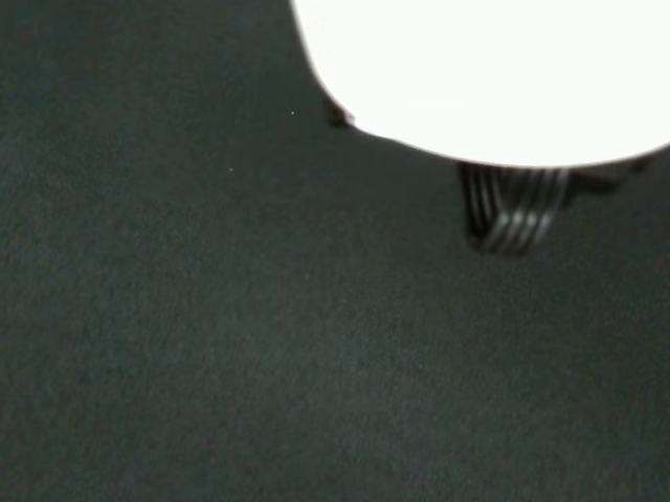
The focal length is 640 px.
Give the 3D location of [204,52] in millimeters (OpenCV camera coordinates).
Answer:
(-44, -67, 214)

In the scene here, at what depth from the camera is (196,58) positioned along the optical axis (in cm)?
21.4

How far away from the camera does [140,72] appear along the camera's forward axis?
217 mm

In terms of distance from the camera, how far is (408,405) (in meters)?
0.22

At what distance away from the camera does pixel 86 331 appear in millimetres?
229

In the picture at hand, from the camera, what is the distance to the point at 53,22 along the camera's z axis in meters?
0.22

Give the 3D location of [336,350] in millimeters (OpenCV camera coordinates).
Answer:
(0, 34, 222)

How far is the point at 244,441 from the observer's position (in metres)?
0.23

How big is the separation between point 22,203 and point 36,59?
50mm

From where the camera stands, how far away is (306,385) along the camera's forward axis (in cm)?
22.4

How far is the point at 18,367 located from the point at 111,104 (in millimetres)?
101

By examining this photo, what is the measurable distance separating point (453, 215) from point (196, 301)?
94mm

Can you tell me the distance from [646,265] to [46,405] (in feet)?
0.70

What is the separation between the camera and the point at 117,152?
0.723ft

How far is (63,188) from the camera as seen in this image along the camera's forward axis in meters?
0.22

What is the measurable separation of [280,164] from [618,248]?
0.377 feet

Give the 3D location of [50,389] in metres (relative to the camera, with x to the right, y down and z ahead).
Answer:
(-0.103, 0.050, 0.232)

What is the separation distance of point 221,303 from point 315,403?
0.05 m
